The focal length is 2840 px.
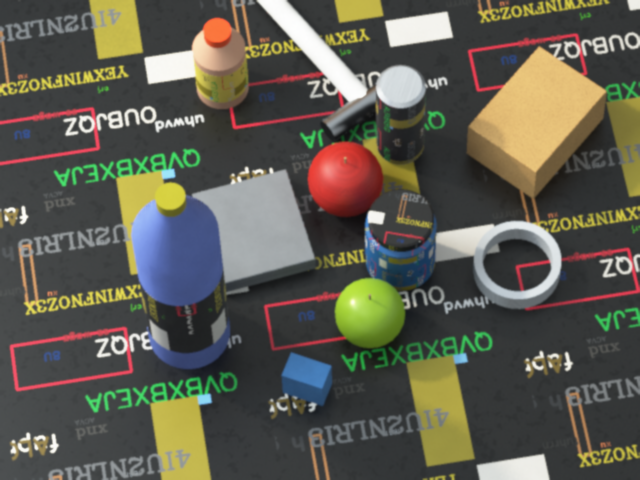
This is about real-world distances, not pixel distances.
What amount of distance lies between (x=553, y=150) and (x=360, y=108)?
8.87 inches

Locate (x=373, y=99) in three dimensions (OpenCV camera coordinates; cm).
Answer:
(5.9, -15.6, 315.8)

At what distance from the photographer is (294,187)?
10.295 ft

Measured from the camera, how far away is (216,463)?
2.989 metres

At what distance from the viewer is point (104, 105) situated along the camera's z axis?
319.0 cm

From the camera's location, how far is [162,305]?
290.9 cm

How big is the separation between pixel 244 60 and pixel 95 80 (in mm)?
187

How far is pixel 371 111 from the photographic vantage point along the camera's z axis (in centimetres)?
316.0

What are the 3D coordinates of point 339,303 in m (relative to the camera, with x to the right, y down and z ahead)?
(0.021, 0.067, 3.014)

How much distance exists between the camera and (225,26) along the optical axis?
309.2cm

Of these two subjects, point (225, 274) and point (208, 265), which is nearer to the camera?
point (208, 265)

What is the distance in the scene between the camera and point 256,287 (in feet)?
10.114

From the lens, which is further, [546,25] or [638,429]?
[546,25]

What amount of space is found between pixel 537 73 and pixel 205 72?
36.5cm

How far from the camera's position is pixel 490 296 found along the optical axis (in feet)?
10.046

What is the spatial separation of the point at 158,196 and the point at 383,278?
36.4 cm

